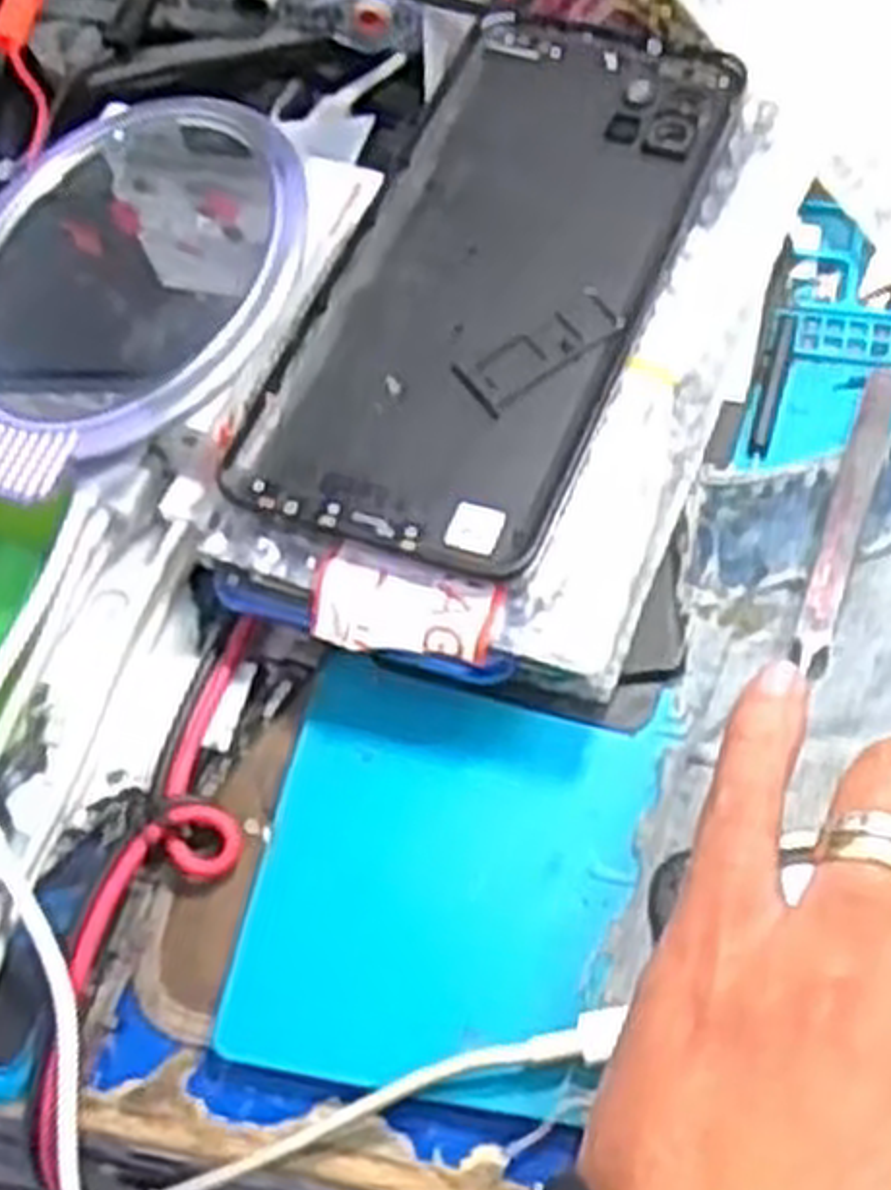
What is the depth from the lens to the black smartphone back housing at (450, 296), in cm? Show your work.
Opposite edges: (616, 34), (361, 545)
Physical size across the line of sight: about 13.7 cm
Size in the image = sqrt((616 - 361)^2 + (545 - 34)^2) = 571 px
Focal length: about 1540 px
Depth = focal length * physical size / size in the image = 1540 * 13.7 / 571 = 36.9 cm
